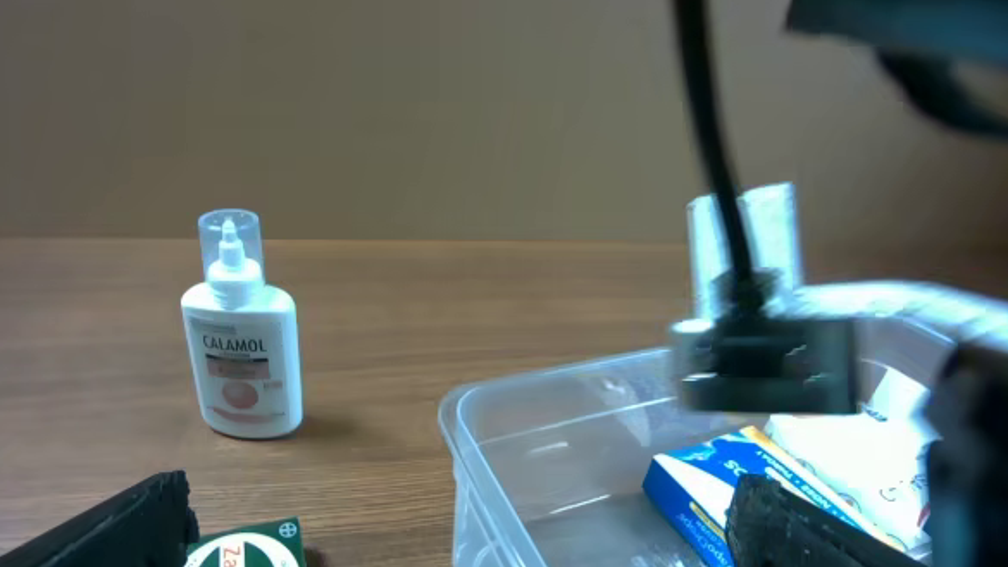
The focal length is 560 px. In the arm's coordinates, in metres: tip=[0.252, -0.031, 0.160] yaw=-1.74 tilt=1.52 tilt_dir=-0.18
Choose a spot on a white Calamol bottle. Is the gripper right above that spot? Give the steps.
White Calamol bottle: pixel (242, 355)
Where the gripper would land: below the image
Error right in the image ≈ -0.111 m
Error up in the image ≈ 0.188 m
Image right, in the arm's axes = (cos(yaw), sin(yaw)) = (cos(-1.74), sin(-1.74)) = (-0.168, -0.986)
Image up, in the arm's axes = (-sin(yaw), cos(yaw)) = (0.986, -0.168)
Move = error right × image right + error up × image up = -0.111 × (-0.168, -0.986) + 0.188 × (0.986, -0.168) = (0.204, 0.078) m
Target = tip + move = (0.252, -0.031) + (0.204, 0.078) = (0.456, 0.047) m
Distance to move = √(0.204² + 0.078²) = 0.218 m
Lined up (within 0.02 m)? 0.218 ≥ 0.02, so no
